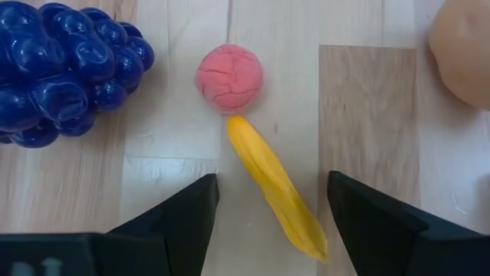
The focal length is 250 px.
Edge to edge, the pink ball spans 2.5 centimetres.
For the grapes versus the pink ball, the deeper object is the pink ball.
